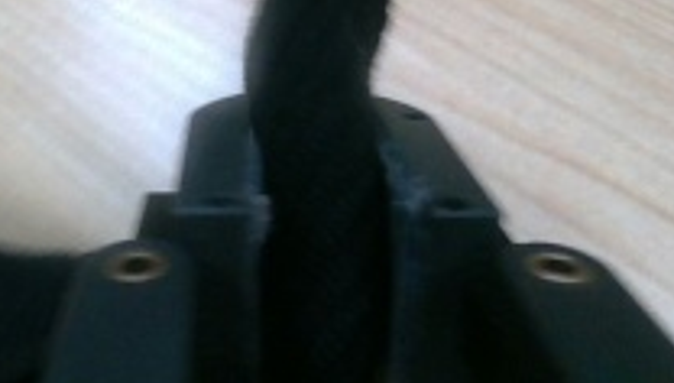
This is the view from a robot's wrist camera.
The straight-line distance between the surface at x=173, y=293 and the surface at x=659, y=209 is 13.6 cm.
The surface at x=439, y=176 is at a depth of 8.5 cm.
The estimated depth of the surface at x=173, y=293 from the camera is 6.7 cm.
